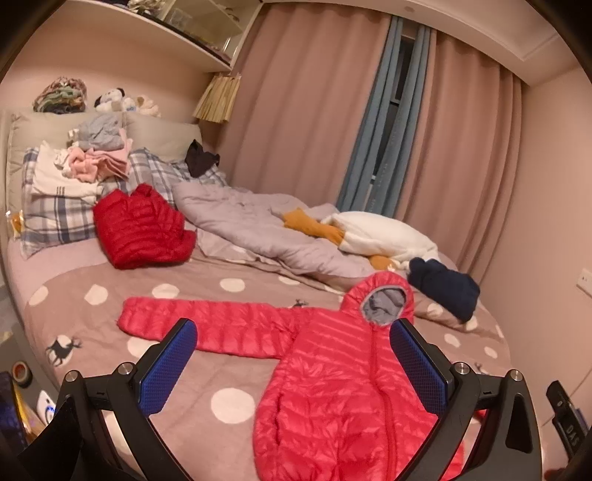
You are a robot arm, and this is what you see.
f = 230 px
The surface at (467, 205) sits 1.196 metres from the camera.
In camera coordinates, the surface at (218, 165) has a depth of 1.511 metres.
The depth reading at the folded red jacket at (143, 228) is 0.548 metres.
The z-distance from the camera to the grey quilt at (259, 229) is 0.884 metres.
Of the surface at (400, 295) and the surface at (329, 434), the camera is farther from the surface at (400, 295).
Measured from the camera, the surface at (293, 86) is 1.301 metres away.
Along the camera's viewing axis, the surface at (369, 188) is 1.406 metres out.
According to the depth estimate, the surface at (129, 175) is 0.678 metres from the camera.
